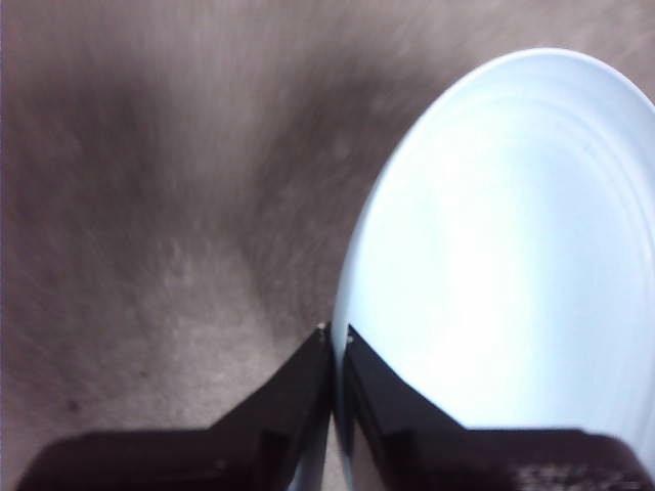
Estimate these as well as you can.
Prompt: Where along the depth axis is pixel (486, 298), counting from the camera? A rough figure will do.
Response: around 180 millimetres

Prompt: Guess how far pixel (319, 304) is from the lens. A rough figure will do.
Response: around 236 millimetres

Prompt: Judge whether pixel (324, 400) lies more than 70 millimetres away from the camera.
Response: yes

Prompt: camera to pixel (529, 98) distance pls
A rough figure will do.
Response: around 177 millimetres

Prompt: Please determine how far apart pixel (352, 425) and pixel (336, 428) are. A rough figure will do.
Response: around 21 millimetres

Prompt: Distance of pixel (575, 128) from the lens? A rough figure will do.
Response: around 189 millimetres

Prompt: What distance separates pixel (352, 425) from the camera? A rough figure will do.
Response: around 101 millimetres

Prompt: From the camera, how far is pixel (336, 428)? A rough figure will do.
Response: around 120 millimetres

